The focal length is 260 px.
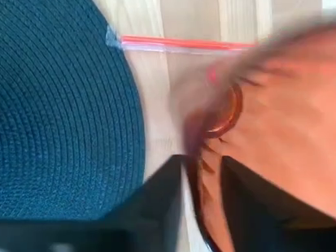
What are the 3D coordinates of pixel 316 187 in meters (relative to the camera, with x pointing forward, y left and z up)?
(0.215, -0.124, -0.051)

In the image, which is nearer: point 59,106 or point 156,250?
point 156,250

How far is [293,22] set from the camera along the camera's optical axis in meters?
0.223

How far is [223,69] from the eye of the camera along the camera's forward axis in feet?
0.727

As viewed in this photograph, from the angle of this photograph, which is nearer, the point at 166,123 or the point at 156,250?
the point at 156,250

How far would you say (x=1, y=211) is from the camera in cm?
21.4

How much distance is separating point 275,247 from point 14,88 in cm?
20.5

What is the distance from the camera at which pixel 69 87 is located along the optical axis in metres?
0.206

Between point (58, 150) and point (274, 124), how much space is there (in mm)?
174

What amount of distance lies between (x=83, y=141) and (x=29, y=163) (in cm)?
4.4

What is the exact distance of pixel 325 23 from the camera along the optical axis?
0.745 feet

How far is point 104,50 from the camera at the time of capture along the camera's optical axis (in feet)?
0.670

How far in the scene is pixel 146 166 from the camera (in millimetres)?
225

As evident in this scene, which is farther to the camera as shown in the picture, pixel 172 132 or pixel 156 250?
pixel 172 132

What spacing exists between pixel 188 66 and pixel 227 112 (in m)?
0.050

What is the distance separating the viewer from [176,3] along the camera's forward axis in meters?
0.208

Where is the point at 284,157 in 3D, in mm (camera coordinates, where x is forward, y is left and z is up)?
(213, -95, -26)
